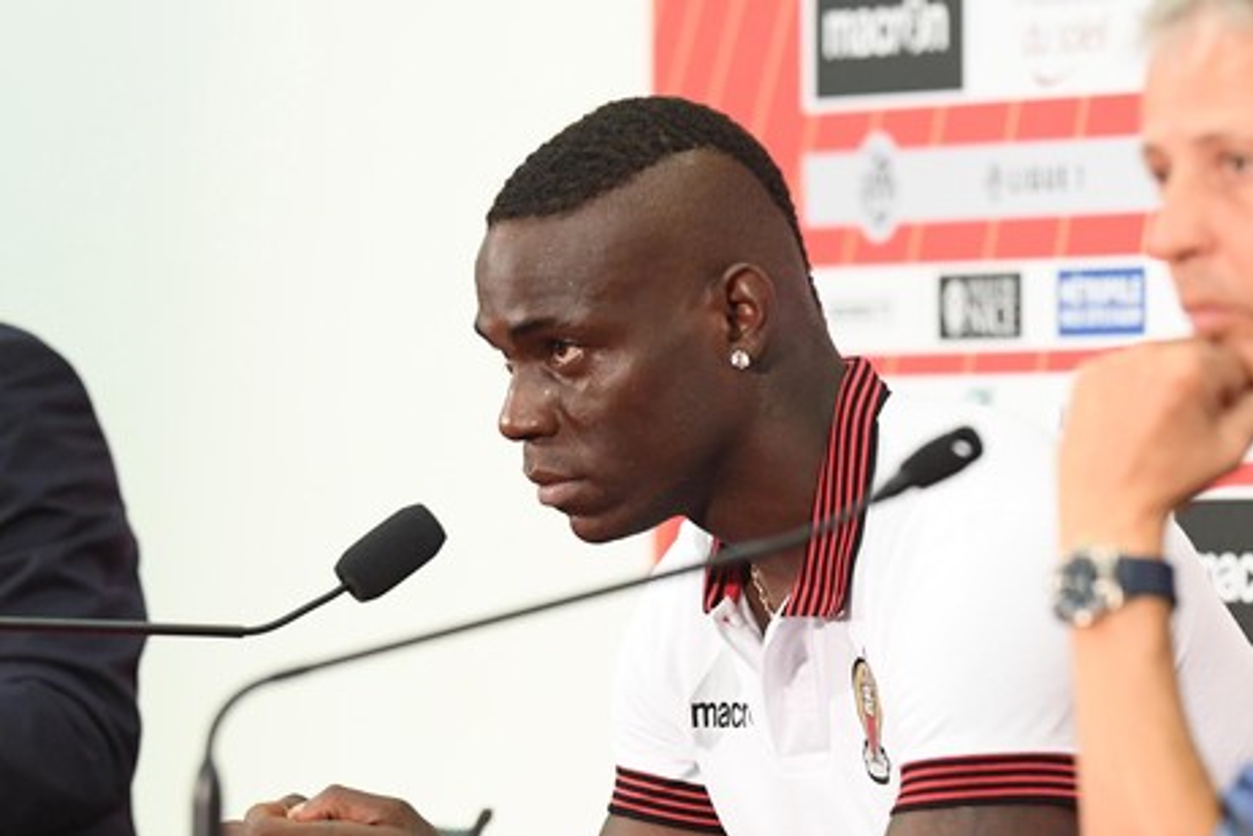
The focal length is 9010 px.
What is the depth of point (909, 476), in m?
4.46
